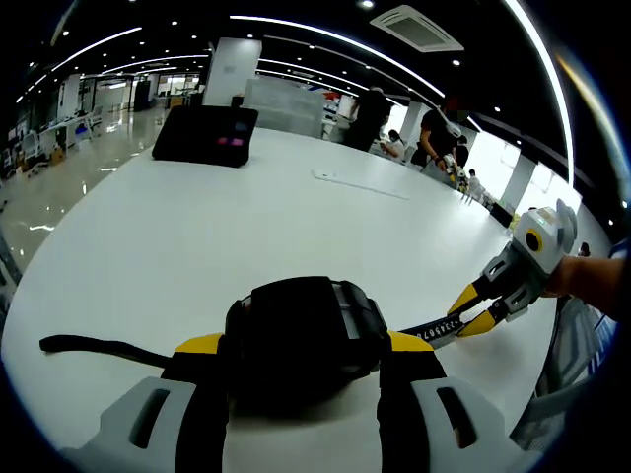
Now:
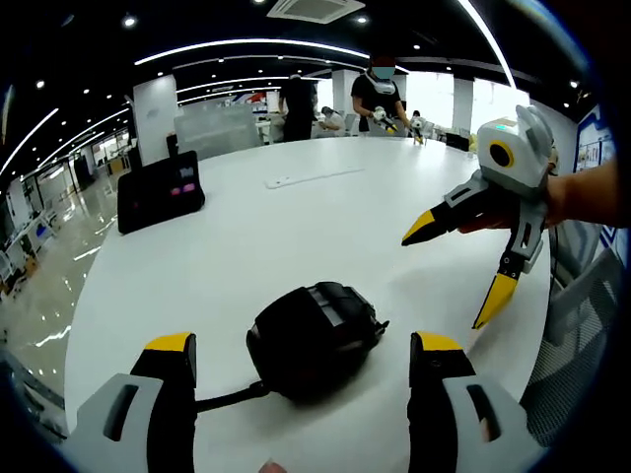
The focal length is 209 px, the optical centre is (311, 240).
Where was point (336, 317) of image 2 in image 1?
[353, 329]
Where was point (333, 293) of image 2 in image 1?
[357, 299]
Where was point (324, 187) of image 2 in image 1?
[367, 200]
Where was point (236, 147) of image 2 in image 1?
[295, 130]
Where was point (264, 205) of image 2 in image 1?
[303, 190]
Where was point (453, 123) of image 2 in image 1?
[502, 196]
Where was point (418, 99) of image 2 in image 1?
[480, 159]
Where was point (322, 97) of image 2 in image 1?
[393, 121]
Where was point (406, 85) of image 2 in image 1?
[474, 142]
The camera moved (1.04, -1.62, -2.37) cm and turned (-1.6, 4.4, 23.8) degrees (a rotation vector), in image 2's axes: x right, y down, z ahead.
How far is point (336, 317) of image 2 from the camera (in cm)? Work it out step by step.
In image 1: (353, 329)
Lens distortion: too large to triangulate
Estimated depth ≈ 10.4 cm
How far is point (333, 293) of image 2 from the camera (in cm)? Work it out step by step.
In image 1: (357, 299)
Lens distortion: small
Without the rotation = (357, 299) rotated by (1.6, -4.4, -23.8) degrees = (359, 272)
Parallax in x = 359 − 333 = 26 px
Pixels from centre = 359 − 311 = 48 px
Depth = (focal length × move right − pixels from centre × move ahead) ÷ parallax = (209 × 1.04 − 48 × (-2.37)) ÷ 26 = (217.36 − (-113.76)) ÷ 26 = 331.12 ÷ 26 = 12.7 cm
